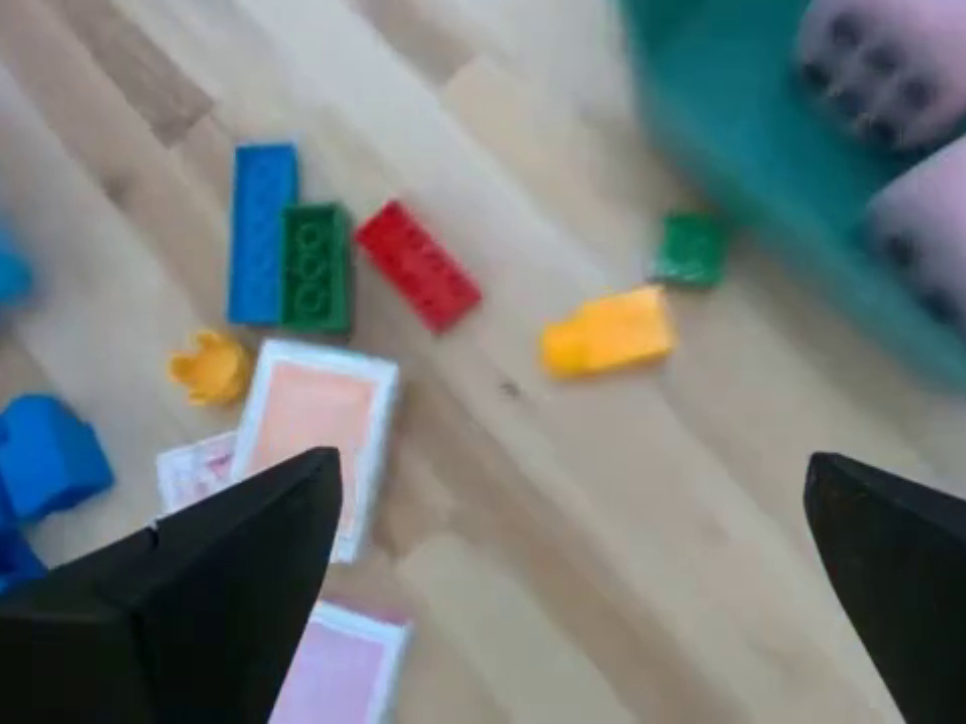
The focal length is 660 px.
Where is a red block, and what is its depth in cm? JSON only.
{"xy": [415, 262], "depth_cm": 32.2}
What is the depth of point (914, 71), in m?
0.257
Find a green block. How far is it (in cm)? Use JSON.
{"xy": [689, 246], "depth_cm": 30.4}
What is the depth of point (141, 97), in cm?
37.4
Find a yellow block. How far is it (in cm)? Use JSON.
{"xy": [606, 330], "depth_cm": 29.4}
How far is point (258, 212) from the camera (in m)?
0.347
